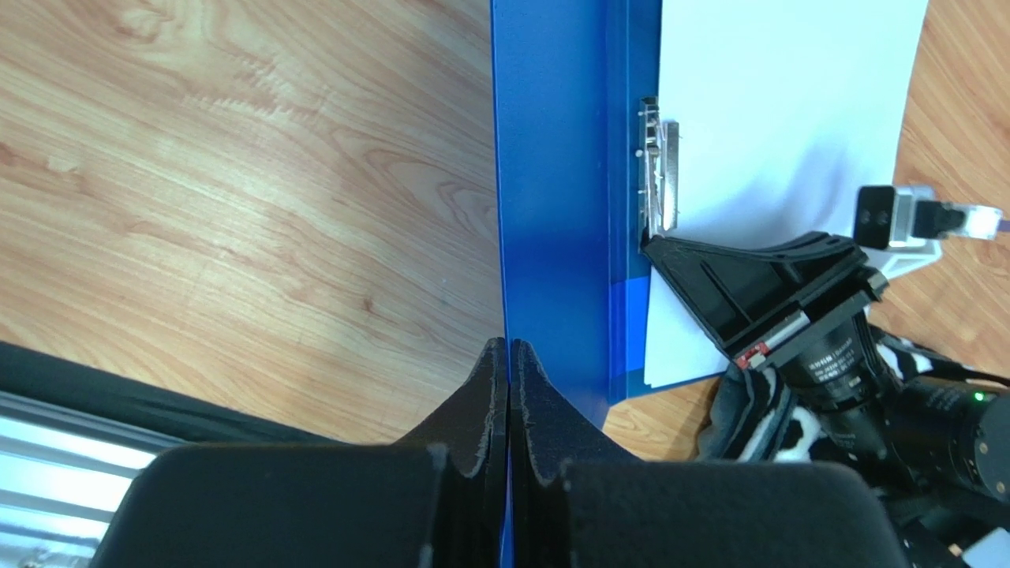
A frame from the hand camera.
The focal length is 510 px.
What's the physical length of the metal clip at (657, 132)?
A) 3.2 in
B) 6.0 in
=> A
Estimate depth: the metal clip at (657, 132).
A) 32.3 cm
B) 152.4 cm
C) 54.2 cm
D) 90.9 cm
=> A
